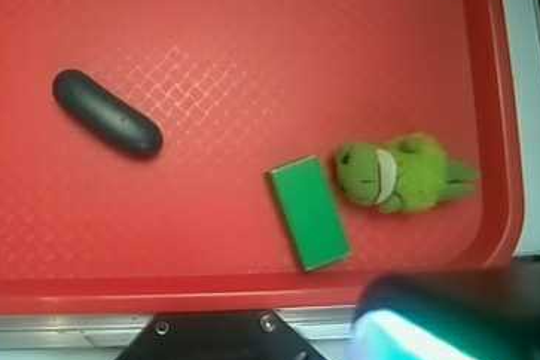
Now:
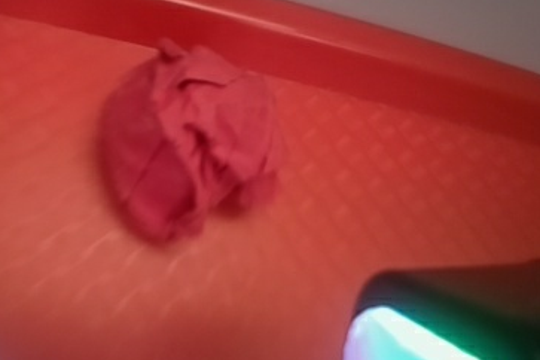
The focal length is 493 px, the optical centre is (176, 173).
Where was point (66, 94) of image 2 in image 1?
out of view
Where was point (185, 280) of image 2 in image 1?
out of view
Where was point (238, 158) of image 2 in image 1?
out of view
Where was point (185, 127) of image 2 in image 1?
out of view
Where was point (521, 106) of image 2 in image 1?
out of view
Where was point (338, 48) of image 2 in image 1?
out of view
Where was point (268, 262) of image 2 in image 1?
out of view
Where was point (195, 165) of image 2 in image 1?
out of view
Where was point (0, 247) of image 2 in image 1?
out of view
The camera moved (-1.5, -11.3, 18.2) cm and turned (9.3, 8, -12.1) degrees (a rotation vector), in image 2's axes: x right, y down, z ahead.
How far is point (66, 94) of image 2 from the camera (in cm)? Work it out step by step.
Same point in image 1: out of view, so can't triangulate
Depth ≈ 14.1 cm
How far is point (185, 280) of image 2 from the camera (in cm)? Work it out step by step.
Same point in image 1: out of view, so can't triangulate
Depth ≈ 13.5 cm
